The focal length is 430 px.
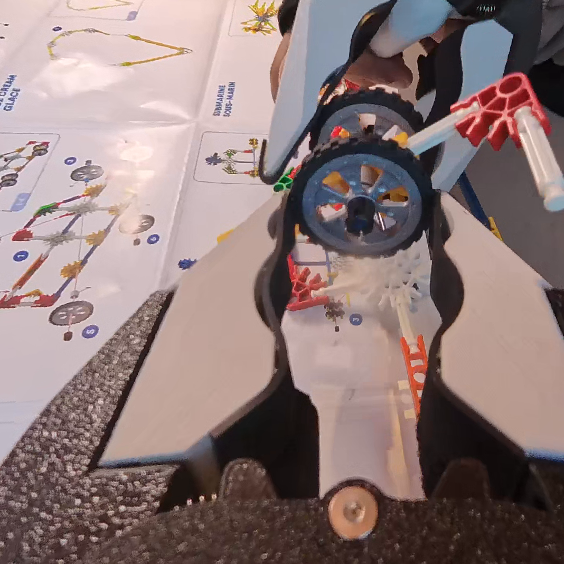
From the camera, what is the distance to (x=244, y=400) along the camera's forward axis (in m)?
0.07

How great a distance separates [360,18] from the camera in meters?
0.14

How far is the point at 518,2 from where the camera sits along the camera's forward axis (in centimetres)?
15.5

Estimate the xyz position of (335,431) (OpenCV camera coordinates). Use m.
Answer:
(0.026, 0.065, 0.192)

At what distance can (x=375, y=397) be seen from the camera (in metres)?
0.20

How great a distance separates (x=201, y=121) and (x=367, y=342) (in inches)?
7.65

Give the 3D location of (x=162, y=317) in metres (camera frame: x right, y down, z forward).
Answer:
(-0.023, 0.007, 0.094)

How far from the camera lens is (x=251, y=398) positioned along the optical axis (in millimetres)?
74

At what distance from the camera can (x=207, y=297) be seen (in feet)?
0.32

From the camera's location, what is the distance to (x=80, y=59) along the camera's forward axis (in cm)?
34.3

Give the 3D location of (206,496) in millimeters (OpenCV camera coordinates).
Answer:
(-10, 33, 73)

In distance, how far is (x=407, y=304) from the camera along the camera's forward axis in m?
0.20

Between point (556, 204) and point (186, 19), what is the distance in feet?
1.24

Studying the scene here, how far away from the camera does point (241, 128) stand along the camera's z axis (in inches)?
11.69
